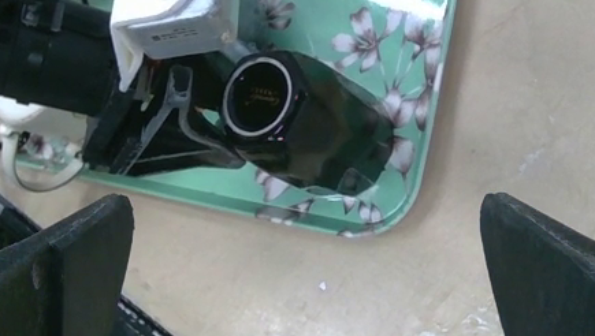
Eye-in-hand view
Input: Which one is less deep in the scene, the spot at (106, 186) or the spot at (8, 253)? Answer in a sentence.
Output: Of the spot at (106, 186) and the spot at (8, 253), the camera is closer to the spot at (8, 253).
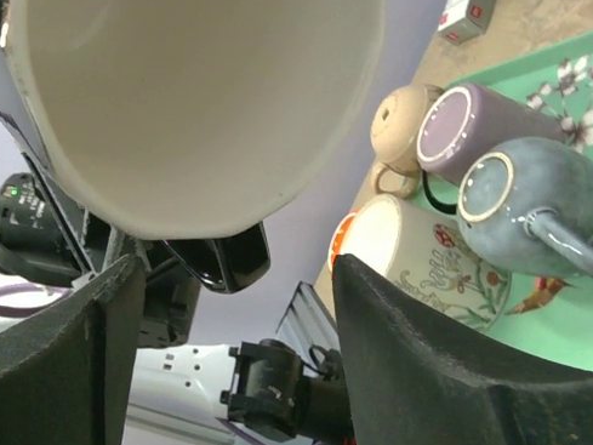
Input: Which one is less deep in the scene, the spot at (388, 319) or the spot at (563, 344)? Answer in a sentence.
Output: Of the spot at (388, 319) and the spot at (563, 344), the camera is closer to the spot at (388, 319).
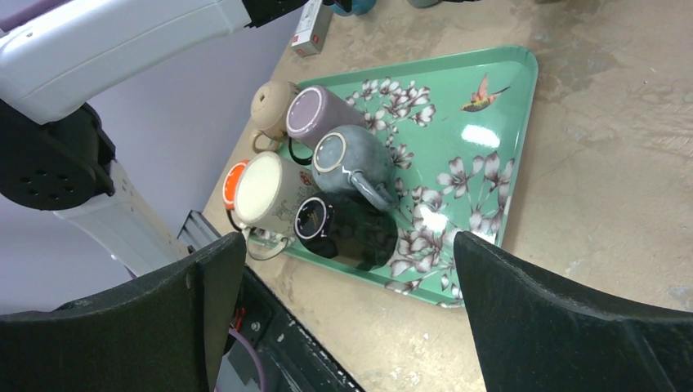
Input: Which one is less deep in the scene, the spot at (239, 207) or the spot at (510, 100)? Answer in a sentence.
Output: Of the spot at (239, 207) and the spot at (510, 100), the camera is closer to the spot at (510, 100).
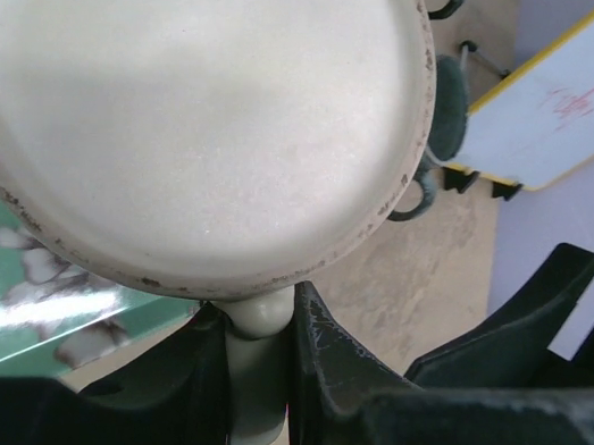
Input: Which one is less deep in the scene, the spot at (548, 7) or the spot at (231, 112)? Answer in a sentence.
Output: Of the spot at (548, 7) and the spot at (231, 112), the camera is closer to the spot at (231, 112).
